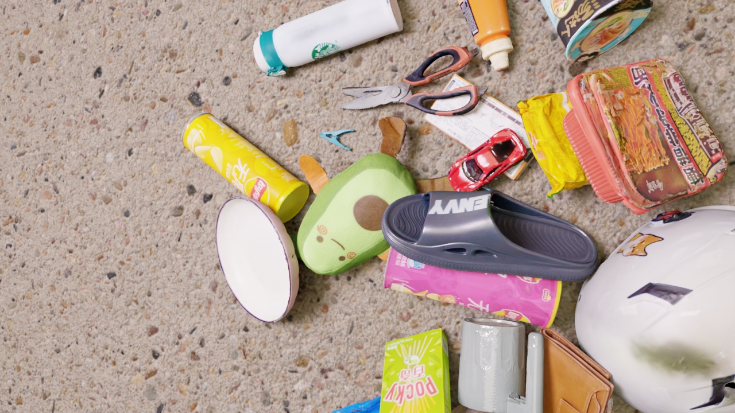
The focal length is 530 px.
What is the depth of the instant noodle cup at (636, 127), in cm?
60.2
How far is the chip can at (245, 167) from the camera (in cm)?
81.1
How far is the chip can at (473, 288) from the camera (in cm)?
66.7
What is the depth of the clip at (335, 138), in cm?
79.4
